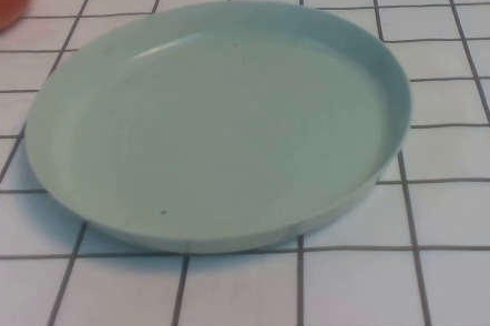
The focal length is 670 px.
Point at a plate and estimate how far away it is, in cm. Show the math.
Pixel: (227, 125)
Edge pixels: (25, 142), (409, 112)
Apparent size = √((409 − 25)² + (142 − 112)²) = 385 px
True size ≈ 18.6 cm
Distance = focal length × true size ÷ apparent size = 670 × 18.6 ÷ 385 = 32.4 cm
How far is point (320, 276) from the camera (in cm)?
27.9
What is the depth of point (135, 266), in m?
0.289
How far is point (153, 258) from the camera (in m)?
0.291
